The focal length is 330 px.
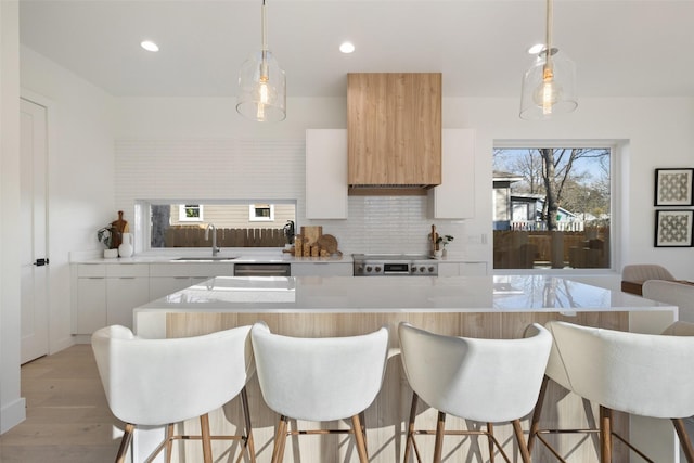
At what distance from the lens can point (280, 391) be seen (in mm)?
1143

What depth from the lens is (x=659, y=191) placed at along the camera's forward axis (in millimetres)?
3965

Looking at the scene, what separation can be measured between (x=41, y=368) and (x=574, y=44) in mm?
5377

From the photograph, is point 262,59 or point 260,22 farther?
point 260,22

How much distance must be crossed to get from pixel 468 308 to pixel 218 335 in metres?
0.98

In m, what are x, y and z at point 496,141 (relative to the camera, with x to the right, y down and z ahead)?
(1.84, -1.11, 4.07)

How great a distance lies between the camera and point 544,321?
153 centimetres

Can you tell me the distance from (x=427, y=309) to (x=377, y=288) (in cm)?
47

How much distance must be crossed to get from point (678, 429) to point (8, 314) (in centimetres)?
337

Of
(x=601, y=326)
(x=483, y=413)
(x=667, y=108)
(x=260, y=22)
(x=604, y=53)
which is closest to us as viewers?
(x=483, y=413)

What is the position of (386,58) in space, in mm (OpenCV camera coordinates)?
(367, -1607, 3062)

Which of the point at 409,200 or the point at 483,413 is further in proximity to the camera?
the point at 409,200

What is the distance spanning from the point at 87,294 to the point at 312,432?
322 centimetres

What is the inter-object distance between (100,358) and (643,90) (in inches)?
213

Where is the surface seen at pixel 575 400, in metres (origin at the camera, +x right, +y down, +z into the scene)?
(1.10, 0.81, 1.59)

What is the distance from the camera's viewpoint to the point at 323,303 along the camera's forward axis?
4.80ft

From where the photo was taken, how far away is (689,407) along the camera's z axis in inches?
44.3

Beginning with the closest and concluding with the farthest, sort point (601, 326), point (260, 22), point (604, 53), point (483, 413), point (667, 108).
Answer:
point (483, 413) → point (601, 326) → point (260, 22) → point (604, 53) → point (667, 108)

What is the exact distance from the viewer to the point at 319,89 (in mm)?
3762

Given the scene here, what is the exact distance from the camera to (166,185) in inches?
157

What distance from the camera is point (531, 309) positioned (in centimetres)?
137

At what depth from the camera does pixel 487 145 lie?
4.00 m

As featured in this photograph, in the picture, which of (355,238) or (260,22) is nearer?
(260,22)
